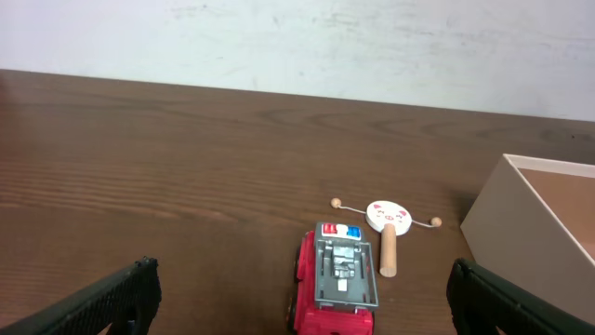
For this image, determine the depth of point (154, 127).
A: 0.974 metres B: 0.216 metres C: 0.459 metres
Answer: C: 0.459 metres
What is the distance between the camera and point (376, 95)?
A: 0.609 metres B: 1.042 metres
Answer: A: 0.609 metres
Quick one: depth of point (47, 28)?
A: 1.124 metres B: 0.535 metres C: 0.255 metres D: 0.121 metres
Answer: B: 0.535 metres
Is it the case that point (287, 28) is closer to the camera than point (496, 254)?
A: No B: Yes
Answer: A: No
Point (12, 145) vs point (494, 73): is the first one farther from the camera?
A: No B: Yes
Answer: A: No
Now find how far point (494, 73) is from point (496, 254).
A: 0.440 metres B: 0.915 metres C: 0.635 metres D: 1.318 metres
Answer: A: 0.440 metres
